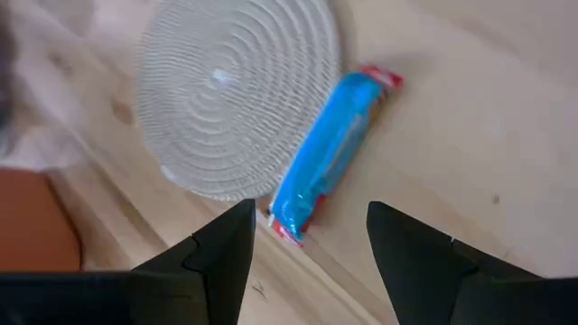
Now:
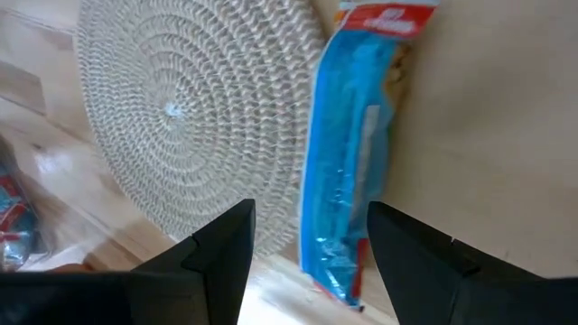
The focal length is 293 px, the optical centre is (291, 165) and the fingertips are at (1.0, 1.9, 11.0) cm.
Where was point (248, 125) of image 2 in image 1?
[274, 104]
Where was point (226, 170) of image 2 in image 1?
[241, 128]
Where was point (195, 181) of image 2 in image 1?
[211, 130]
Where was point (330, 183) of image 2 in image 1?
[312, 163]
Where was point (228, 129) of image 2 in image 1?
[257, 102]
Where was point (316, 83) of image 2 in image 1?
[329, 97]
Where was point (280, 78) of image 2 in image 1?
[308, 84]
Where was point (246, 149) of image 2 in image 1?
[264, 119]
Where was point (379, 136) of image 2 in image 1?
[353, 139]
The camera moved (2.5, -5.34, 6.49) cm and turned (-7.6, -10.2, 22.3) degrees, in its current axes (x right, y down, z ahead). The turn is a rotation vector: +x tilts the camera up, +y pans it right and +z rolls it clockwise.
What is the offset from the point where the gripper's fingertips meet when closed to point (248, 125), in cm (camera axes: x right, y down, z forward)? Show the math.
Same point in image 1: (274, 104)
Lens distortion: small
Corrected for the turn = (274, 104) rotated by (7.6, 10.2, -22.3) degrees = (295, 64)
Parallax in y = 64 - 125 = -61 px
Pixels from centre = 64 - 165 = -101 px
Depth = (focal length * move down - pixels from centre * move ahead) / parallax = (293 * (-5.34) - (-101) * 6.49) / (-61) = (-1564.62 - (-655.49)) / (-61) = -909.13 / (-61) = 14.9 cm
Right of the camera = (x - centre x) * depth / focal length = (248 - 291) * 14.9 / 293 = -2.2 cm
Down from the camera = (y - centre y) * depth / focal length = (125 - 165) * 14.9 / 293 = -2.0 cm
Offset = (right, down, depth) - fingertips = (-2.2, -2.0, 14.9) - (1.0, 1.9, 11.0) = (-3.2, -3.9, 3.9) cm
Between the fingers? no
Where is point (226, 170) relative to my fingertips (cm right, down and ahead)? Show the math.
Same point in image 1: (241, 128)
Lens distortion: small
Corrected for the turn = (241, 128) rotated by (7.6, 10.2, -22.3) degrees = (274, 102)
Parallax in y = 102 - 170 = -68 px
Pixels from centre = 102 - 165 = -63 px
Depth = (focal length * move down - pixels from centre * move ahead) / parallax = (293 * (-5.34) - (-63) * 6.49) / (-68) = (-1564.62 - (-408.87)) / (-68) = -1155.75 / (-68) = 17.0 cm
Right of the camera = (x - centre x) * depth / focal length = (226 - 291) * 17.0 / 293 = -3.8 cm
Down from the camera = (y - centre y) * depth / focal length = (170 - 165) * 17.0 / 293 = 0.3 cm
Offset = (right, down, depth) - fingertips = (-3.8, 0.3, 17.0) - (1.0, 1.9, 11.0) = (-4.8, -1.6, 6.0) cm
Between the fingers? no
